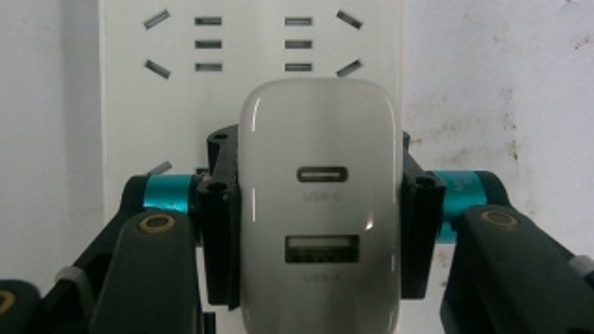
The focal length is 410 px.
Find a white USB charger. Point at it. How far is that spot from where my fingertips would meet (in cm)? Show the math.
Where the fingertips would meet: pixel (303, 203), depth: about 11.2 cm
White USB charger: pixel (321, 209), depth: about 6.2 cm
Forward = object depth - fingertip depth = 6.2 - 11.2 = -5.0 cm
Right of the fingertips: about -0.1 cm
Down from the fingertips: about -0.2 cm
Straight-line distance = sqrt(forward^2 + right^2 + down^2) = sqrt((-5.0)^2 + (-0.1)^2 + (-0.2)^2) = 5.0 cm
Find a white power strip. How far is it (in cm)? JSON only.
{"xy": [250, 12], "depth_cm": 11.3}
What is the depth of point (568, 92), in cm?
14.5
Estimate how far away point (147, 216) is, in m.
0.06
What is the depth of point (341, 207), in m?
0.06
